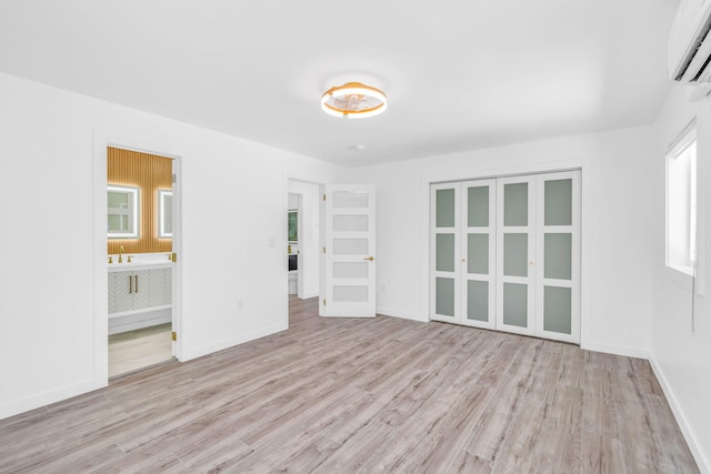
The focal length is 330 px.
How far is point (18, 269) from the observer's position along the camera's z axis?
2455mm

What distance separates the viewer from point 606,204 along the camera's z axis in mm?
3707

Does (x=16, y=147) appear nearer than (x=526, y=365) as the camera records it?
Yes

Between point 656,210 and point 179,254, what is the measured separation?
4.84 metres

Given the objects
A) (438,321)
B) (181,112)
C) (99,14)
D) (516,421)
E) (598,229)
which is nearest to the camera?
(99,14)

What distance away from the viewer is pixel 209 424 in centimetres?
232

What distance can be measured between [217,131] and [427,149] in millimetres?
2630

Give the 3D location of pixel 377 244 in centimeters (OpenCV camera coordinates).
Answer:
(36, 13, 556)

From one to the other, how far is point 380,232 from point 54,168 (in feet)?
13.2

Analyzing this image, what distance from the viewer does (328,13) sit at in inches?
68.3

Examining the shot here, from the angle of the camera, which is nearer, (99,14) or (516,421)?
(99,14)

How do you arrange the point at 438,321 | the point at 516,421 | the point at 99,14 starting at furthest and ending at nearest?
the point at 438,321
the point at 516,421
the point at 99,14

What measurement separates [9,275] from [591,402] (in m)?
4.48

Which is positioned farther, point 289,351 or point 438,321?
point 438,321

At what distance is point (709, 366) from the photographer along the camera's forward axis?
5.98ft

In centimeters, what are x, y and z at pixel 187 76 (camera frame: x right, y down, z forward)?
(-123, -117, 244)

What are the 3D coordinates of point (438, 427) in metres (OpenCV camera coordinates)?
(0.57, 1.31, 2.29)

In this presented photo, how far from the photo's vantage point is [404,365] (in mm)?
3365

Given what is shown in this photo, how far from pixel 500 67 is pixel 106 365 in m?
3.94

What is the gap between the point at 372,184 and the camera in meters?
5.25

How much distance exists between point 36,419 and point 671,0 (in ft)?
15.1

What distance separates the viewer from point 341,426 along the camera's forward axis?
230 centimetres

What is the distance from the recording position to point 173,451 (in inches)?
80.3
